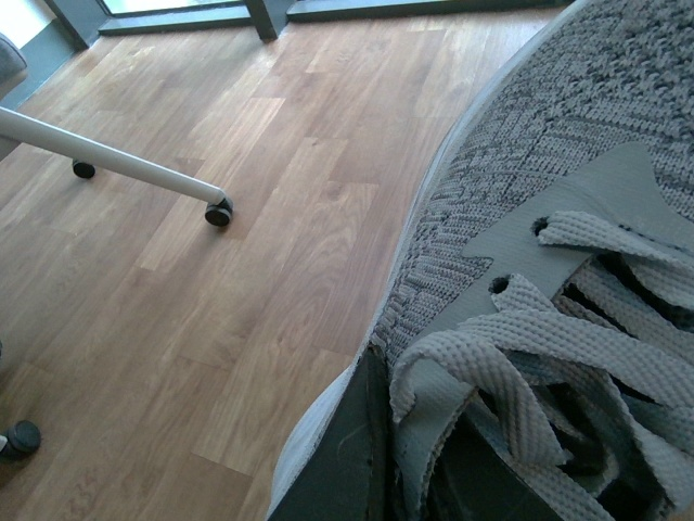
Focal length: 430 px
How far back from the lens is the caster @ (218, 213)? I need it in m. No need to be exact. 0.82 m
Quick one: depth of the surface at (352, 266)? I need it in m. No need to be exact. 0.69 m
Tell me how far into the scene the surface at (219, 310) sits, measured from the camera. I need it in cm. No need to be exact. 73 cm
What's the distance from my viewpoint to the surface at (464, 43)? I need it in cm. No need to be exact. 97 cm
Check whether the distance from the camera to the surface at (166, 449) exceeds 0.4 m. yes
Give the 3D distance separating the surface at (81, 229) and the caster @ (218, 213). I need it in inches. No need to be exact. 15 in
